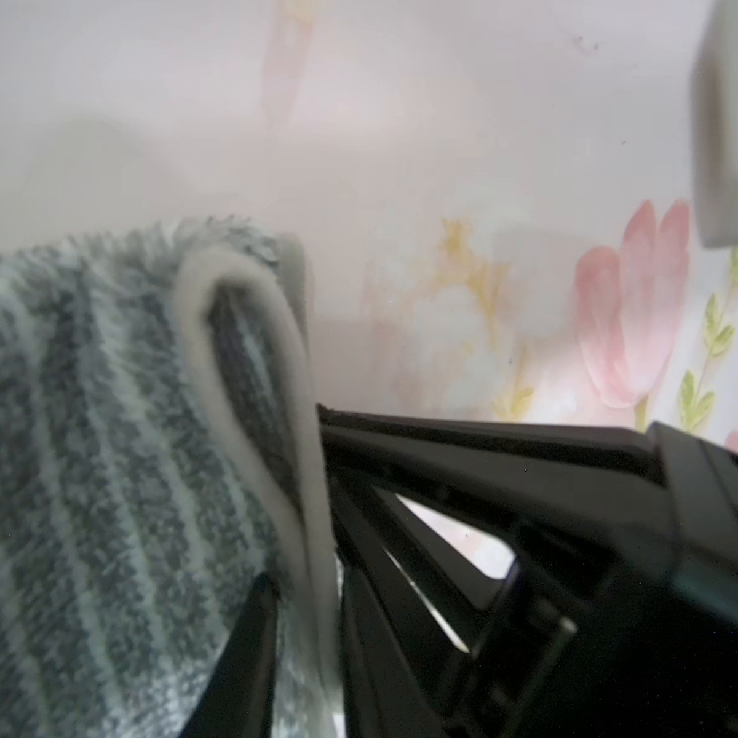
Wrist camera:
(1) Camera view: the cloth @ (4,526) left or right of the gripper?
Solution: left
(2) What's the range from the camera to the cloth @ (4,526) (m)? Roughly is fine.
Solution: 0.08
